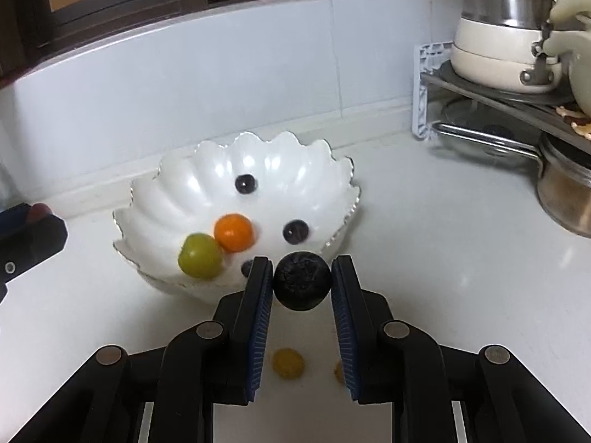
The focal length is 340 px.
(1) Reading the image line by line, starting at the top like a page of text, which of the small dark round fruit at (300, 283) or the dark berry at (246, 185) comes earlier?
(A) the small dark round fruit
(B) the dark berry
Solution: B
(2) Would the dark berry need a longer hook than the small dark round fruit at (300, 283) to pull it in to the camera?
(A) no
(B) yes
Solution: B
